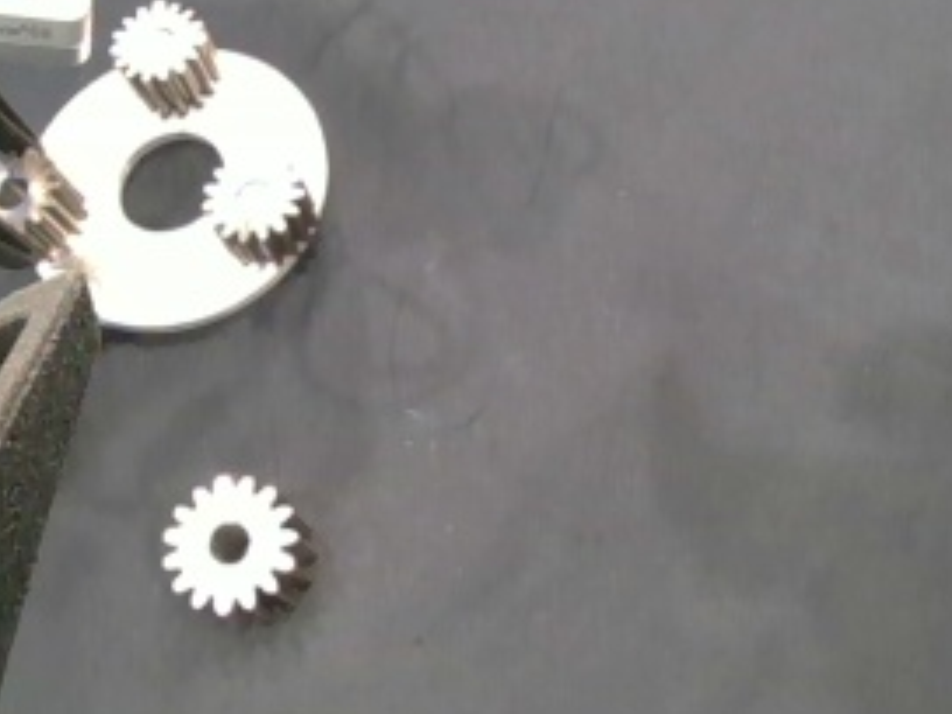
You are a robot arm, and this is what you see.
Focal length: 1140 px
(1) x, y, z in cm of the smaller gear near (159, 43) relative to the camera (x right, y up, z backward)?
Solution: (-11.7, 13.7, -49.4)
